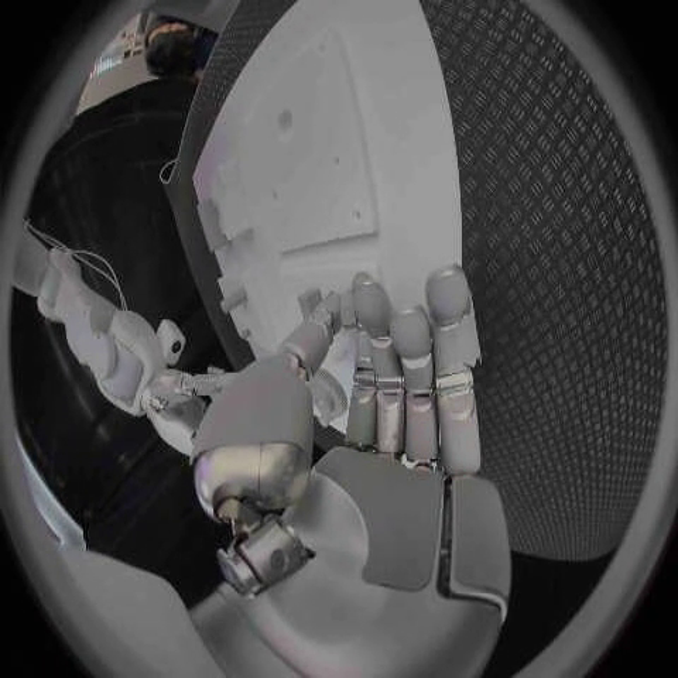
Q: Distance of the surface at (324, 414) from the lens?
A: The distance from the camera to the surface at (324, 414) is 25.1 centimetres.
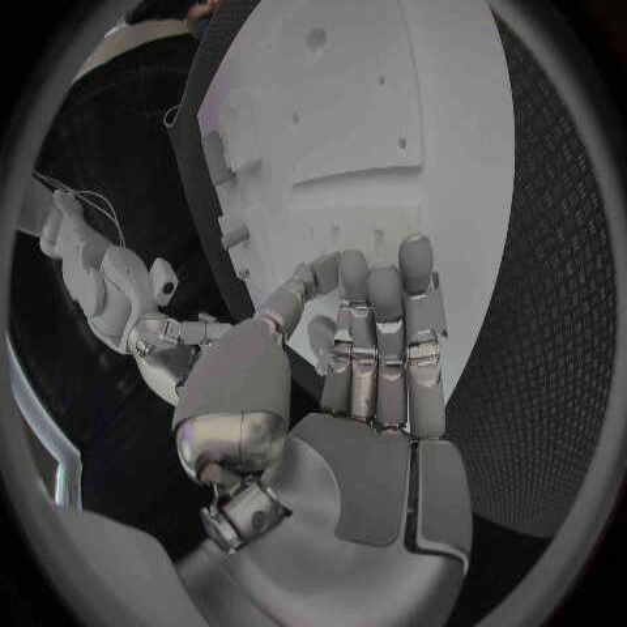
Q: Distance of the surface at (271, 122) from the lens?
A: The distance from the camera to the surface at (271, 122) is 11.9 centimetres.
